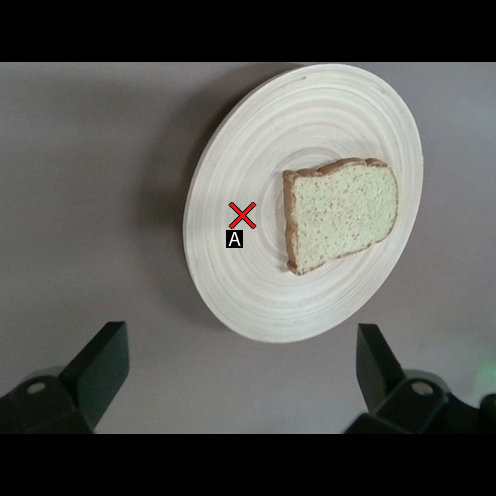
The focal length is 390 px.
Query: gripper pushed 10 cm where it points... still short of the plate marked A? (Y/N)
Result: Y
